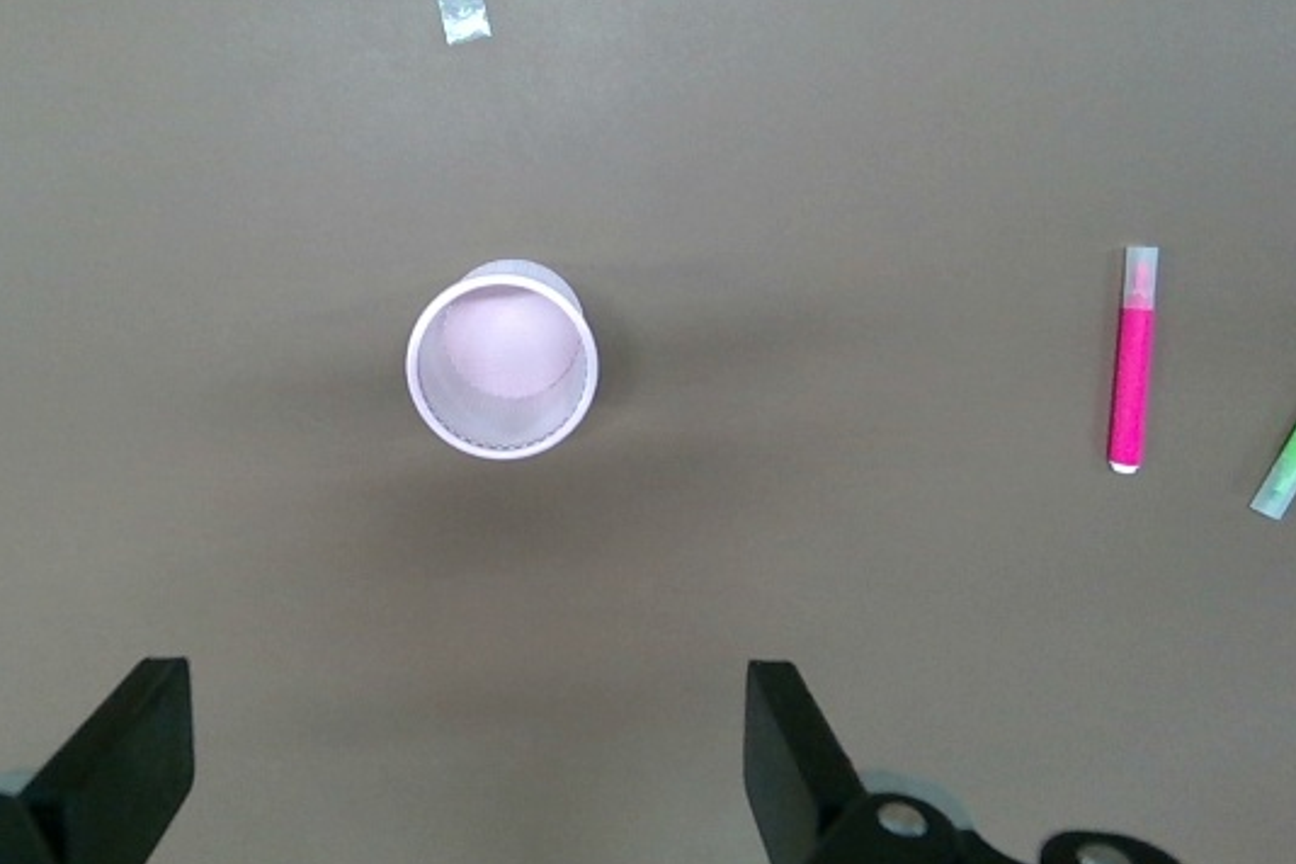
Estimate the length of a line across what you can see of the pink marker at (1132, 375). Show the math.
Real size ≈ 13.1 cm
Opposite edges: (1124, 472), (1143, 245)
Size in pixels = √((1143 − 1124)² + (472 − 245)²) = 228 px
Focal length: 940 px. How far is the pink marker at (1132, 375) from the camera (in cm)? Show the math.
Depth = focal length × real size / size in pixels = 940 × 13.1 / 228 = 54.0 cm
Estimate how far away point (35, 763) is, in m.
0.595
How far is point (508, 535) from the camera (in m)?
0.561
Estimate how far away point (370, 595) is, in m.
0.570
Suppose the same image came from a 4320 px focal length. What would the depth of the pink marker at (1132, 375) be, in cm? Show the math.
Depth = focal length × real size / size in pixels = 4320 × 13.1 / 228 = 248.2 cm
